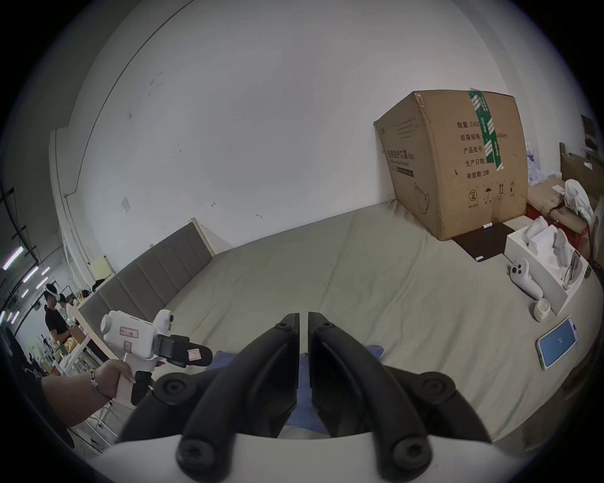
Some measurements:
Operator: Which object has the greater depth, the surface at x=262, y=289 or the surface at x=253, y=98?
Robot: Farther: the surface at x=253, y=98
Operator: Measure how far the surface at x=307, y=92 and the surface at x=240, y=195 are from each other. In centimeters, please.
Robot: I get 82.9 cm.
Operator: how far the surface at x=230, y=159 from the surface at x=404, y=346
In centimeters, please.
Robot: It comes to 133.0 cm.
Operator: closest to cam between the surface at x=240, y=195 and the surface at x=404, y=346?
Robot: The surface at x=404, y=346.
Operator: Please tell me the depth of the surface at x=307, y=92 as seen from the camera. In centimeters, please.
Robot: It's about 83.2 cm away.
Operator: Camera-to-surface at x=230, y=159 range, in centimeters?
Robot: The camera is 109.7 cm from the surface at x=230, y=159.
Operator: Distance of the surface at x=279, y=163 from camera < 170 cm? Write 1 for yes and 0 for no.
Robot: 1
